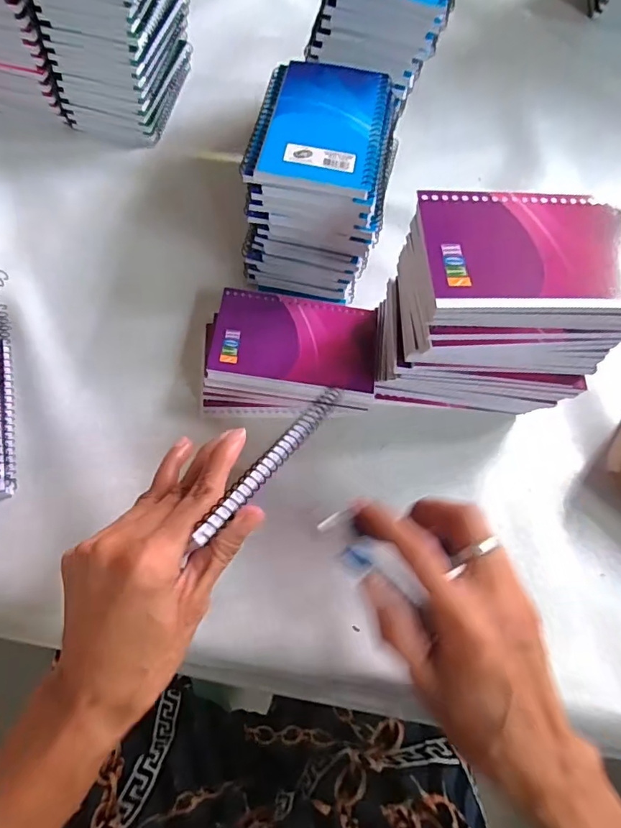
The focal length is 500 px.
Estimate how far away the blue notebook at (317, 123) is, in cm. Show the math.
Edge pixels: (258, 118), (388, 139)
Physical size ≈ 9.9 cm
Size in pixels = sqrt((388 - 258)^2 + (139 - 118)^2) = 132 px
Depth = focal length * physical size / size in pixels = 500 * 9.9 / 132 = 37.5 cm
